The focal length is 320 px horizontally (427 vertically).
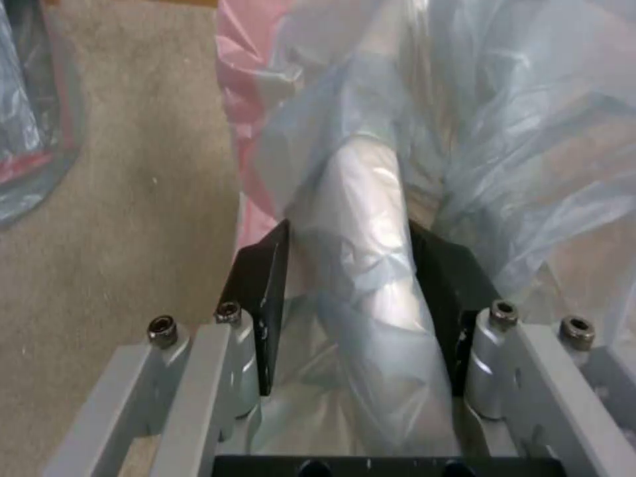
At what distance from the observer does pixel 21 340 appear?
27.7 cm

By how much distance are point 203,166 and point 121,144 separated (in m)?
0.082

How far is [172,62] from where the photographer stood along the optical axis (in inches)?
14.35

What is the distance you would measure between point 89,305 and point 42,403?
0.218 feet

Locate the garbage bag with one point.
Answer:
(371, 219)

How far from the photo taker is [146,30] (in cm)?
36.3

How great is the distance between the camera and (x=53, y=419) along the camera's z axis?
26.9cm

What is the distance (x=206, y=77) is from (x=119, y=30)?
0.321ft

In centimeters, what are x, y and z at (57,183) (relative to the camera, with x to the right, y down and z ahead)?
(-24.2, -3.8, 29.9)

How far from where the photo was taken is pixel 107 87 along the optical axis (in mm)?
339

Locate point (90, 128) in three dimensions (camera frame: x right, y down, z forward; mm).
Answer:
(-230, -84, 327)

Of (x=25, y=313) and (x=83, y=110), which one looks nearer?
(x=25, y=313)

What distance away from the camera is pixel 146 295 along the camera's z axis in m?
0.306

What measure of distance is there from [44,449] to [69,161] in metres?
0.189

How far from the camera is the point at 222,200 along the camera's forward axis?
0.344m

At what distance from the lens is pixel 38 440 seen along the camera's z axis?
10.39 inches

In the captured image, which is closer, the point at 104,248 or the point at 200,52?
the point at 104,248

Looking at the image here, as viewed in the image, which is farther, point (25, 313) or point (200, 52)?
point (200, 52)
